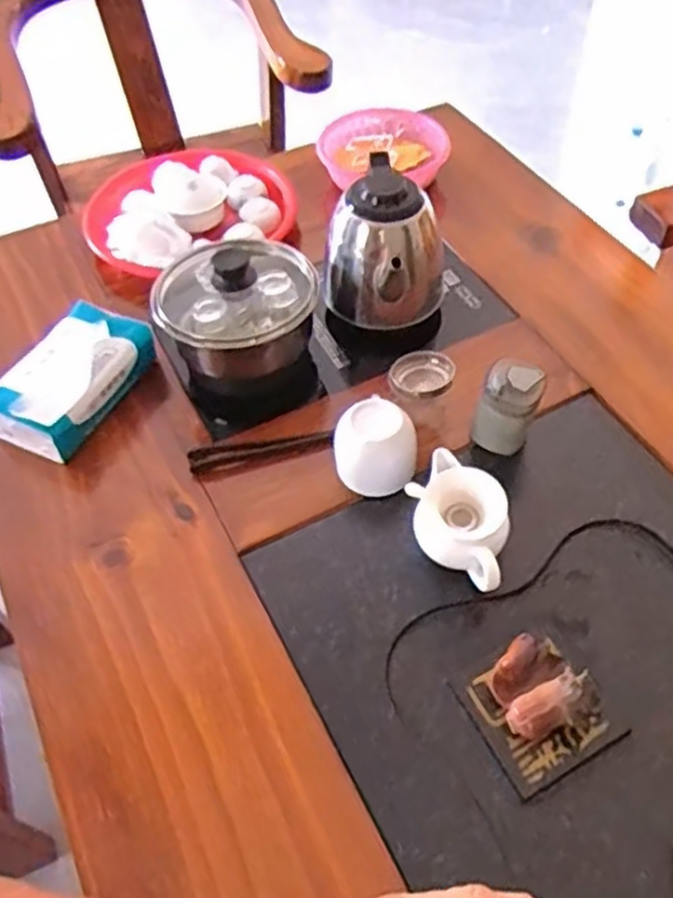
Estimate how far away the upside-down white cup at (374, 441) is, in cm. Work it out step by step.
Edges: (374, 395), (374, 498)
True size: about 9.6 cm
Size in pixels = 498 - 395 = 103 px
Focal length: about 730 px
Distance from the camera = focal length * true size / size in pixels = 730 * 9.6 / 103 = 68.0 cm
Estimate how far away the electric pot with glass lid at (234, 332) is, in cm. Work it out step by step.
Edges: (234, 239), (234, 426)
True size: about 19.8 cm
Size in pixels = 426 - 239 = 187 px
Distance from the camera = focal length * true size / size in pixels = 730 * 19.8 / 187 = 77.3 cm
